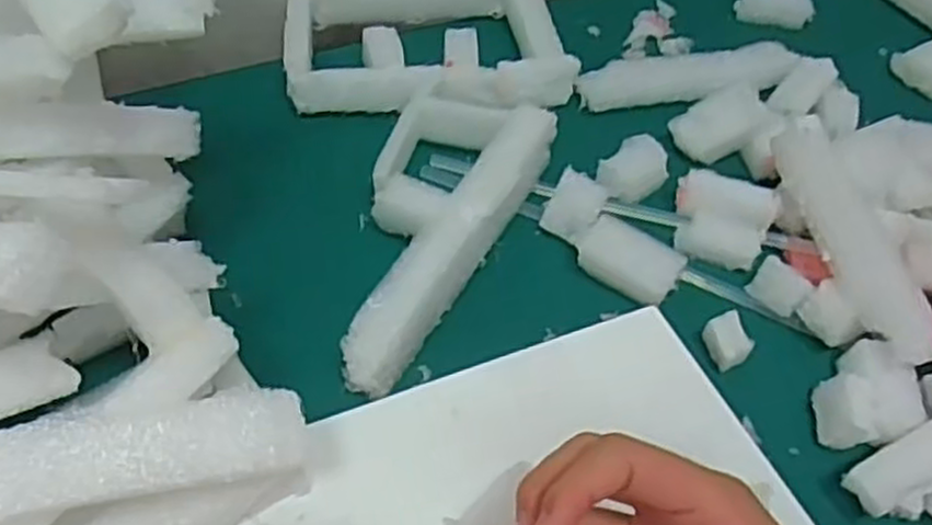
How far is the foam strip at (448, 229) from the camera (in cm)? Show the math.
Edge pixels: (530, 106), (347, 388)
True size ≈ 17.8 cm
Size in the image = √((530 - 347)² + (388 - 106)²) = 336 px
Focal length ≈ 850 px
Depth = focal length × true size / size in the image = 850 × 17.8 / 336 = 45.0 cm
